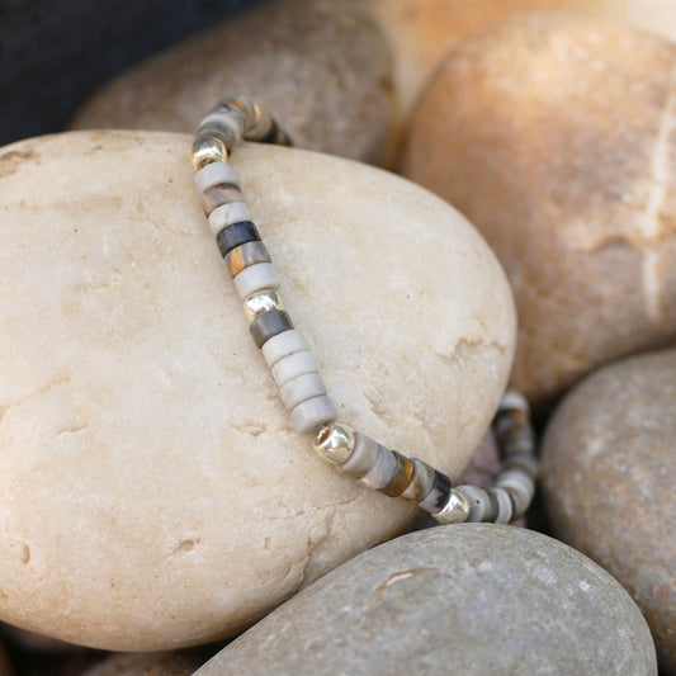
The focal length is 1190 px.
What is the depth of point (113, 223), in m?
0.12
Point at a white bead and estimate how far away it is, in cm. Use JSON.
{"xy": [313, 414], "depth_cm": 11.4}
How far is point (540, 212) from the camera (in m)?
0.16
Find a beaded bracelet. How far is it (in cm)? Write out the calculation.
Location: (302, 363)
Edges: (192, 150), (500, 523)
Apparent size = √((500 - 192)² + (523 - 150)²) = 484 px
True size ≈ 4.8 cm
Depth = focal length × true size / apparent size = 1190 × 4.8 / 484 = 11.8 cm
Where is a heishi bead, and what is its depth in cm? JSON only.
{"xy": [283, 346], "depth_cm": 11.5}
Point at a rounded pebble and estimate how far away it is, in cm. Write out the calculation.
Location: (450, 611)
Edges: (195, 672), (633, 604)
Apparent size = √((633 - 195)² + (672 - 604)²) = 443 px
True size ≈ 4.1 cm
Depth = focal length × true size / apparent size = 1190 × 4.1 / 443 = 11.0 cm
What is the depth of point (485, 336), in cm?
13.0
